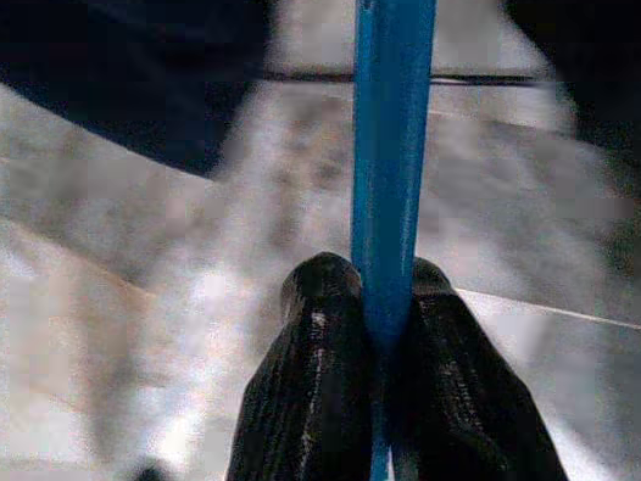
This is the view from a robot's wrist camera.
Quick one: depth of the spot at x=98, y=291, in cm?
81.6

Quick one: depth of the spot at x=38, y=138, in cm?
90.3

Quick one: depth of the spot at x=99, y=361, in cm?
78.0

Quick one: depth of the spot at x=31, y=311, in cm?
82.3

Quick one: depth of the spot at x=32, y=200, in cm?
86.9

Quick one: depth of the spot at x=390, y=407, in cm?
7.5

